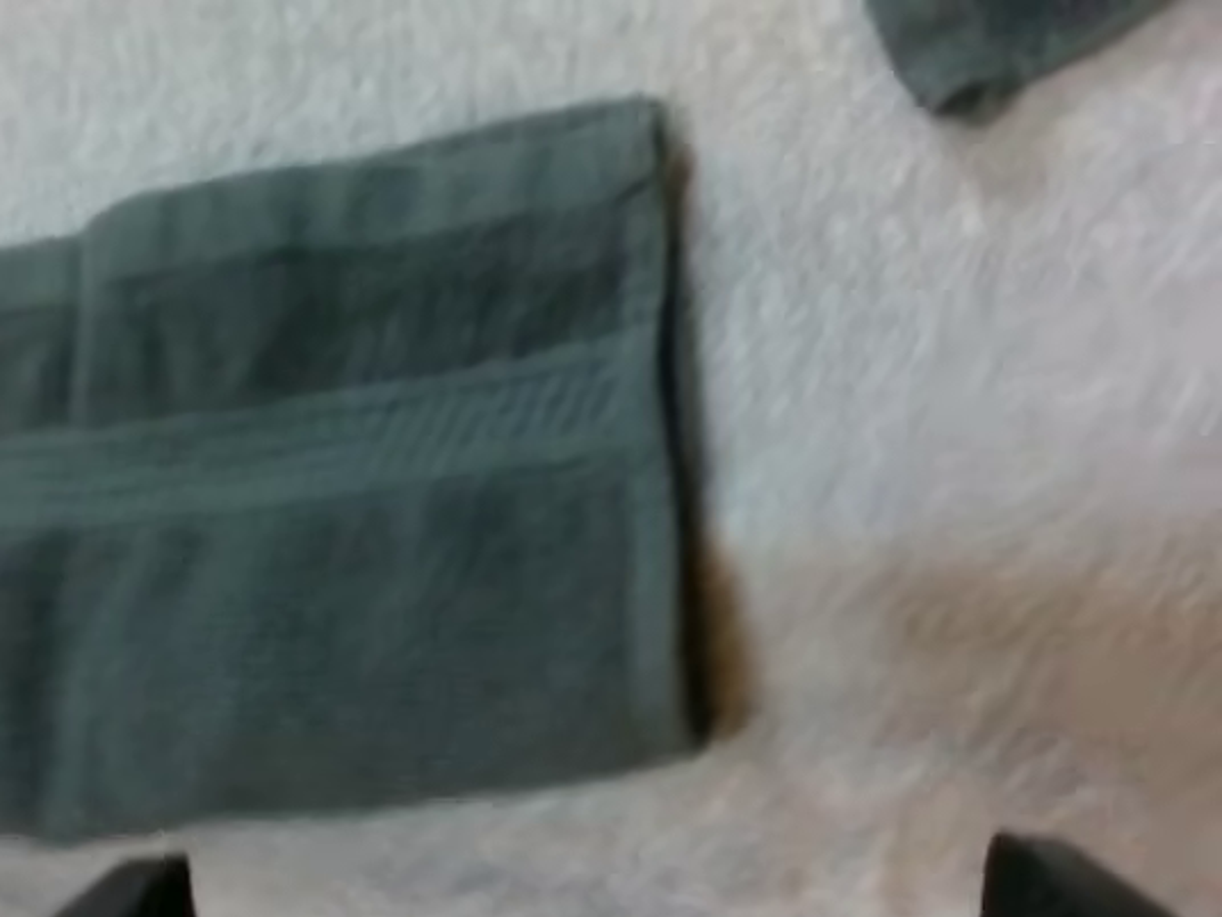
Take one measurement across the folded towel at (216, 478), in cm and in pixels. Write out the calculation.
True size ~ 14.6 cm
Edge pixels: (184, 190), (254, 813)
Size in pixels = sqrt((254 - 184)**2 + (813 - 190)**2) = 627 px
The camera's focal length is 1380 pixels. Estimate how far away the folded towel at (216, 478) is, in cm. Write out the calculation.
Distance = focal length * true size / size in pixels = 1380 * 14.6 / 627 = 32.1 cm
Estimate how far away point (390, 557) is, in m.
0.299
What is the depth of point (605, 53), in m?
0.290
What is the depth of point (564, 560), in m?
0.284
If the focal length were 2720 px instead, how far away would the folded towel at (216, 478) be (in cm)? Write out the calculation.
Distance = focal length * true size / size in pixels = 2720 * 14.6 / 627 = 63.3 cm
